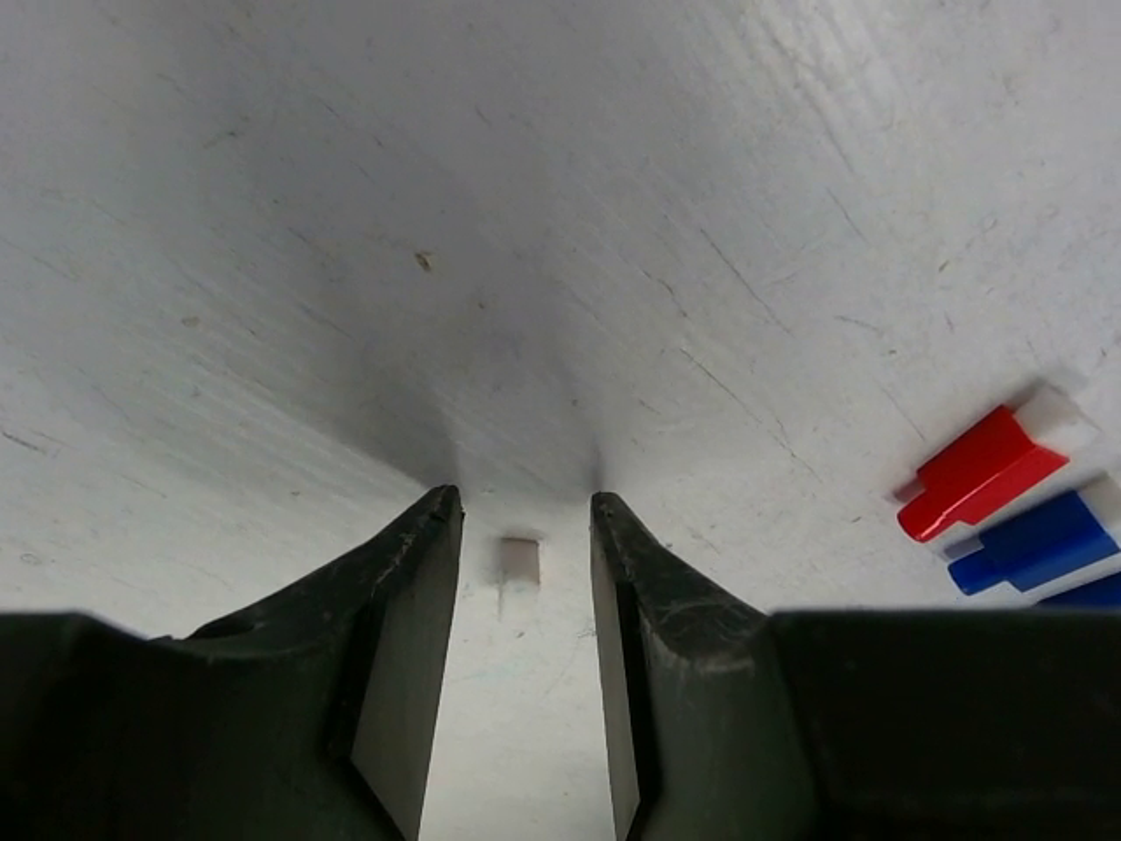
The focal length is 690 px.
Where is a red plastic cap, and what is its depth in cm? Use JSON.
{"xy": [994, 463], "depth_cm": 13.9}
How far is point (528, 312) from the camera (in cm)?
12.0
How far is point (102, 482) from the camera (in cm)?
14.8
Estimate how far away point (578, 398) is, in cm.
13.5
